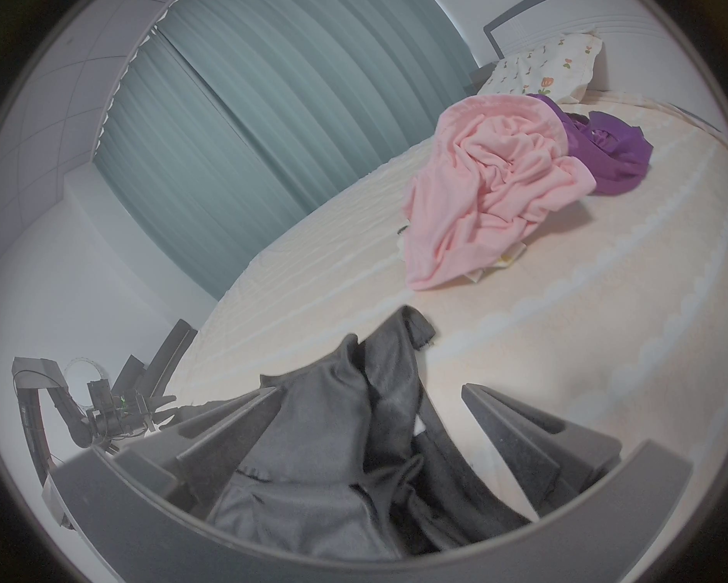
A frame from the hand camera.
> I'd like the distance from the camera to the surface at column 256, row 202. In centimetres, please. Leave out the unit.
141.1
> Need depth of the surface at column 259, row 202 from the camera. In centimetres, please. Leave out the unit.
141.3
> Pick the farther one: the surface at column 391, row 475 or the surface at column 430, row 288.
surface at column 430, row 288
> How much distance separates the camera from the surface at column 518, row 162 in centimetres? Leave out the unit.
12.6
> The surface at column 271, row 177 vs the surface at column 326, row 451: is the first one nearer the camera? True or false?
False.
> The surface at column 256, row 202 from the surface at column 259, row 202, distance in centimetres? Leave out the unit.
3.3
